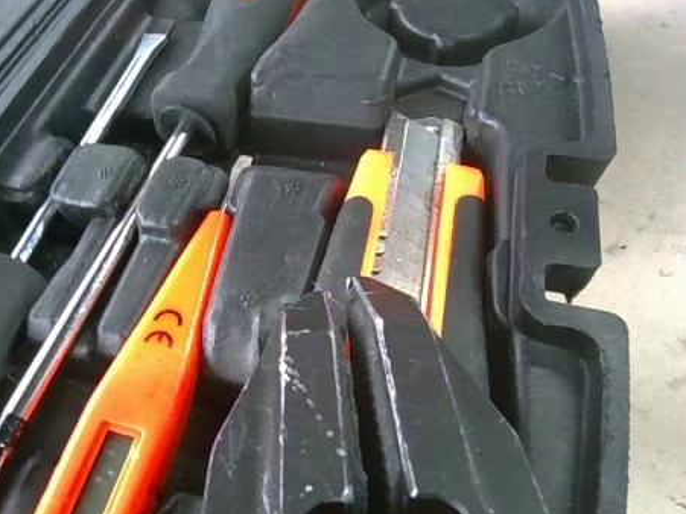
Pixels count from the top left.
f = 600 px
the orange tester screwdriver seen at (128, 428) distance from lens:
10.0cm.
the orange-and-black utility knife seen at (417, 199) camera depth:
12.9cm.
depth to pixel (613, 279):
13.8cm.
